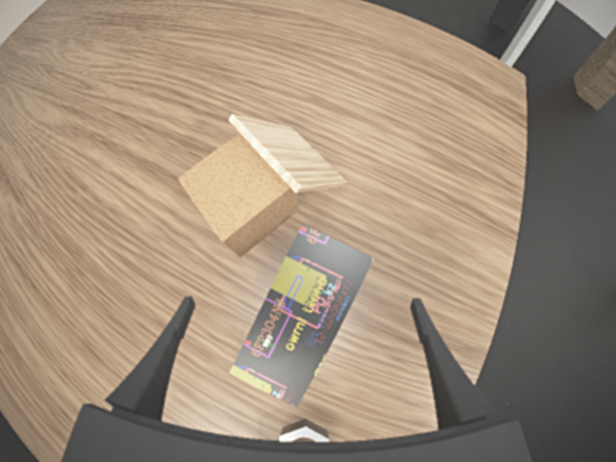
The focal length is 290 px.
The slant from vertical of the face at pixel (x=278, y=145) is 40 deg.
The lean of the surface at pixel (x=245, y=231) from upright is 1 deg.
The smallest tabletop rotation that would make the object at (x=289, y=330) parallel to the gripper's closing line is 64 deg.
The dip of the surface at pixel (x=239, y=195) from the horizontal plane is 0 deg.
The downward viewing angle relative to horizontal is 74 deg.
